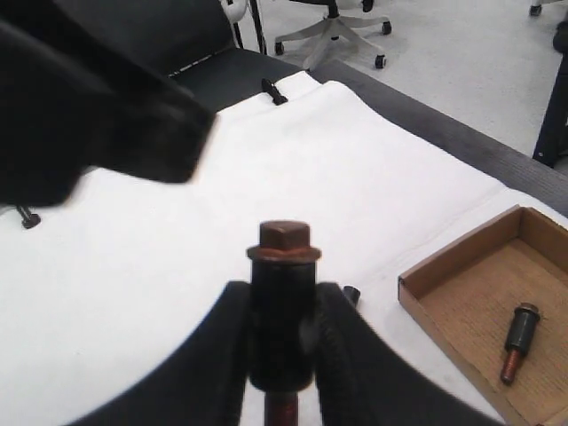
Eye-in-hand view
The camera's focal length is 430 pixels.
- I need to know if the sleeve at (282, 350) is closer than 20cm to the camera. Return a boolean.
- True
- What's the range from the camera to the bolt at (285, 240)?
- 10.9cm.
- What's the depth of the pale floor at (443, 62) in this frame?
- Estimated at 207.9cm.
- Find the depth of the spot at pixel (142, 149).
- The spot at pixel (142, 149) sits about 11.5cm away.
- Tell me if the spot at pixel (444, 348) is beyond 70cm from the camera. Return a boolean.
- False
